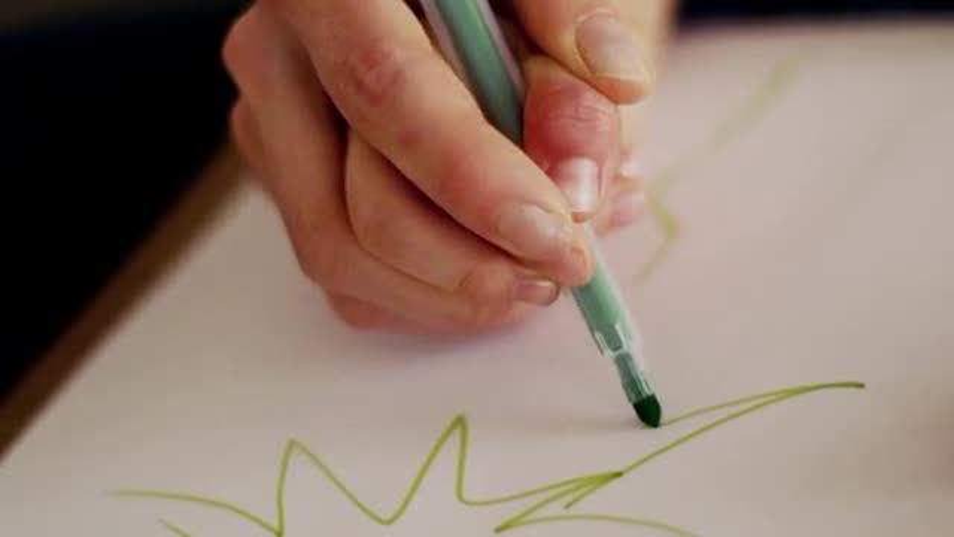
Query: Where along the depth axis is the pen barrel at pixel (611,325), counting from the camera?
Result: roughly 41.1 centimetres
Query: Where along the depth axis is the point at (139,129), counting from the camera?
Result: roughly 60.1 centimetres
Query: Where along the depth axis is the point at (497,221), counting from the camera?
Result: roughly 39.8 centimetres
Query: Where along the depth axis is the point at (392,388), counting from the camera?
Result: roughly 43.3 centimetres
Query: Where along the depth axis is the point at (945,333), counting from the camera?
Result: roughly 41.3 centimetres
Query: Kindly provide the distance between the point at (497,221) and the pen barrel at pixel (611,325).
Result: roughly 3.3 centimetres
